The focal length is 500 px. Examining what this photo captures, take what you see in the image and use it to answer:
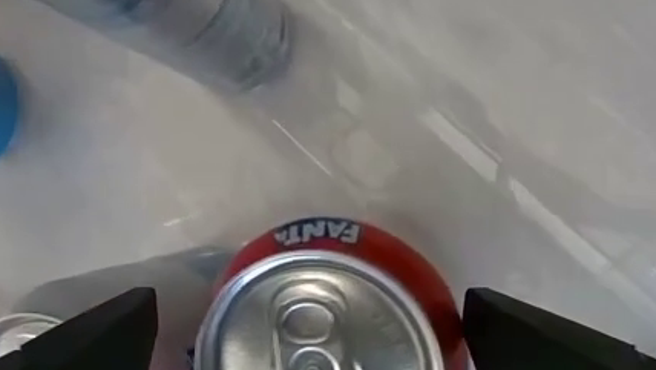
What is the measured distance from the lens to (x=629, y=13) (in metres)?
0.21

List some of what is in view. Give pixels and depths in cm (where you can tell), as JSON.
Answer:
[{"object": "red Fanta can", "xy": [324, 352], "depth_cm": 10.7}, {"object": "silver can", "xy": [8, 347]}]

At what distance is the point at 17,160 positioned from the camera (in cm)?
25.9

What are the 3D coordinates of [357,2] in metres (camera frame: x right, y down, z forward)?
(0.012, -0.081, 0.231)

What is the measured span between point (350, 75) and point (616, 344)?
0.560 ft

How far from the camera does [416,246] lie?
226mm

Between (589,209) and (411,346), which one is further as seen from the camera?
(589,209)

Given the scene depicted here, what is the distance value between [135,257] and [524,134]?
19.2cm

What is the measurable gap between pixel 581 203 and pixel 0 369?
21.4cm

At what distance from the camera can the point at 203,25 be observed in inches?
6.42

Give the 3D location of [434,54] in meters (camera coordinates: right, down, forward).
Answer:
(0.045, -0.056, 0.225)

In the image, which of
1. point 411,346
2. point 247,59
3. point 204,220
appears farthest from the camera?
point 204,220

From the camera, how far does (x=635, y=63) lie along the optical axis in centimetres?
21.3

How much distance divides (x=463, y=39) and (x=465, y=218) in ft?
0.25

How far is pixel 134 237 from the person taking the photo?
0.25 meters

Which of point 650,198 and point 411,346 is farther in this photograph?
point 650,198

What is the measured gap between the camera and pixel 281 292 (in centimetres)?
10.8

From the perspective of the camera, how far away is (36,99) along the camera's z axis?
0.845 feet
